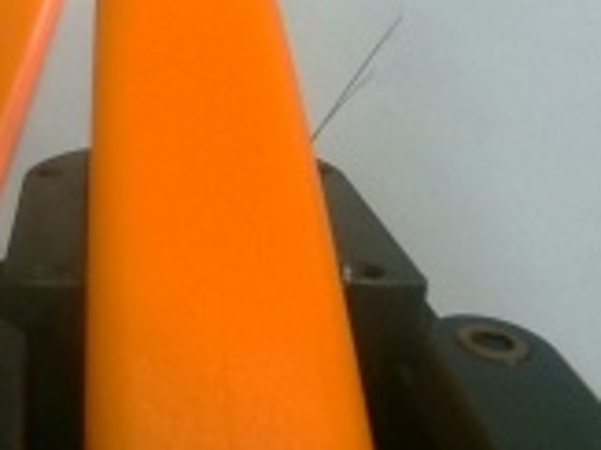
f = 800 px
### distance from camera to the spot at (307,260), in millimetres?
approx. 79 millimetres

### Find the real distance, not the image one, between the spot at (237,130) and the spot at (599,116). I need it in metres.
approx. 0.120 metres

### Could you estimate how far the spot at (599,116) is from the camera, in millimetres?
approx. 184 millimetres

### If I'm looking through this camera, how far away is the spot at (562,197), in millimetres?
approx. 172 millimetres

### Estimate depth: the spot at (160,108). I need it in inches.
approx. 3.4 inches

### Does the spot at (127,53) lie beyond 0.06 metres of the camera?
yes

